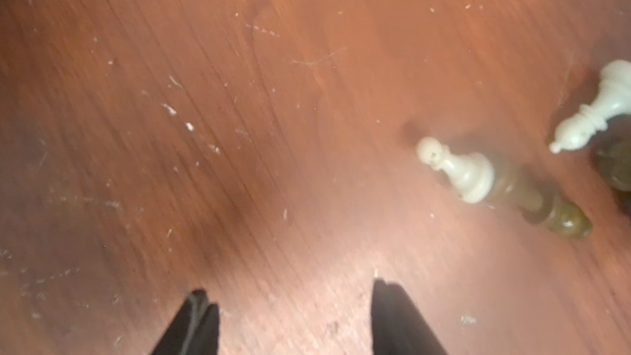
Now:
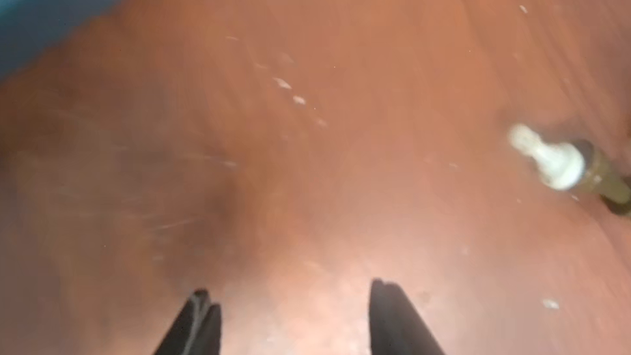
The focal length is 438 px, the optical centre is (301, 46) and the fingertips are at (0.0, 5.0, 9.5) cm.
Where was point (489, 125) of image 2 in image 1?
[399, 137]
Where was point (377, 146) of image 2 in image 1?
[279, 170]
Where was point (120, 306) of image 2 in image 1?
out of view
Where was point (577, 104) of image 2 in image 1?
[491, 108]
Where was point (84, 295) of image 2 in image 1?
out of view
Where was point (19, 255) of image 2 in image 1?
out of view
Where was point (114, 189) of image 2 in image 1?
out of view
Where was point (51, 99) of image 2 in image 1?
out of view
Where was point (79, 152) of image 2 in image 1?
out of view
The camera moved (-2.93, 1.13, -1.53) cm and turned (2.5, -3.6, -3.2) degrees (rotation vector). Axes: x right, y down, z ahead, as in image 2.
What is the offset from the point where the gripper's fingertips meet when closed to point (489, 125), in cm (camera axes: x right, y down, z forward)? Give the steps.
Same point in image 1: (399, 137)
Lens distortion: small
Corrected for the turn = (399, 137) rotated by (-2.5, 3.6, 3.2) degrees = (424, 165)
Parallax in x = 424 - 489 = -65 px
Pixels from centre = 424 - 301 = 123 px
Depth = (focal length * move right - pixels from centre * move ahead) / parallax = (438 * (-2.93) - 123 * (-1.53)) / (-65) = (-1283.34 - (-188.19)) / (-65) = -1095.15 / (-65) = 16.8 cm
Right of the camera: about 7.2 cm
Down from the camera: about 2.8 cm
Offset = (right, down, depth) - fingertips = (7.2, 2.8, 16.8) - (0.0, 5.0, 9.5) = (7.2, -2.2, 7.3) cm
Between the fingers? no
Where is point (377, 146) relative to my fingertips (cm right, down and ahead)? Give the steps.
Same point in image 1: (279, 170)
Lens distortion: small
Corrected for the turn = (279, 170) rotated by (-2.5, 3.6, 3.2) degrees = (299, 190)
Parallax in x = 299 - 377 = -78 px
Pixels from centre = 299 - 301 = -2 px
Depth = (focal length * move right - pixels from centre * move ahead) / parallax = (438 * (-2.93) - (-2) * (-1.53)) / (-78) = (-1283.34 - 3.06) / (-78) = -1286.4 / (-78) = 16.5 cm
Right of the camera: about 2.9 cm
Down from the camera: about 3.5 cm
Offset = (right, down, depth) - fingertips = (2.9, 3.5, 16.5) - (0.0, 5.0, 9.5) = (2.9, -1.5, 7.0) cm
Between the fingers? no
